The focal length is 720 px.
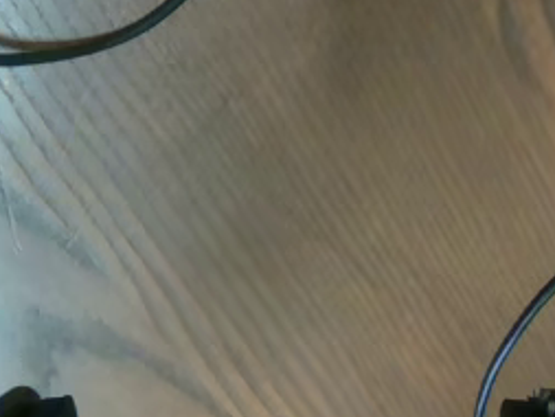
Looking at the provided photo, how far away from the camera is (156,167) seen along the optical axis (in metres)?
0.272

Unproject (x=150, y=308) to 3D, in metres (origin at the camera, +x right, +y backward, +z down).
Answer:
(-0.052, -0.292, 0.040)

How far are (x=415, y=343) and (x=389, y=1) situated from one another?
0.150 m

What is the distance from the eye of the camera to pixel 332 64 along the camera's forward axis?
0.884ft

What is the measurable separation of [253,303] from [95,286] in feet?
0.211

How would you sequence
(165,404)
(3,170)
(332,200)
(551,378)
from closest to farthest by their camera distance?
(3,170) → (332,200) → (165,404) → (551,378)

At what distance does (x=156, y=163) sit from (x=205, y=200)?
0.079ft

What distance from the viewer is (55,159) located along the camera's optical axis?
265 millimetres

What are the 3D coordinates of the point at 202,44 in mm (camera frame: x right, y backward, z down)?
(-27, -259, -60)

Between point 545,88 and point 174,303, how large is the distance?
6.90 inches

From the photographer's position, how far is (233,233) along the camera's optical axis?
0.287m

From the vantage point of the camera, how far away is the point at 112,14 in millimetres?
250

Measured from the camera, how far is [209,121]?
269 mm

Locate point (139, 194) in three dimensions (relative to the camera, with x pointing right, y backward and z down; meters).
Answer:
(-0.053, -0.275, -0.006)

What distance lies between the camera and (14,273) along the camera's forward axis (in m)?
0.278

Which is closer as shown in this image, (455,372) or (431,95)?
(431,95)

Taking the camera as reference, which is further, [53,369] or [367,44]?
[53,369]

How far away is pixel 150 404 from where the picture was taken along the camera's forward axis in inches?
12.14

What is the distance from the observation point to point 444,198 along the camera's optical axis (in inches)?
11.70

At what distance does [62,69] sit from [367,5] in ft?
0.373

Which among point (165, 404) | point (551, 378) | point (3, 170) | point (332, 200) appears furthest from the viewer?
point (551, 378)

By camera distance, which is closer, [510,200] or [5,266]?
[5,266]

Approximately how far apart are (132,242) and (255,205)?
50mm
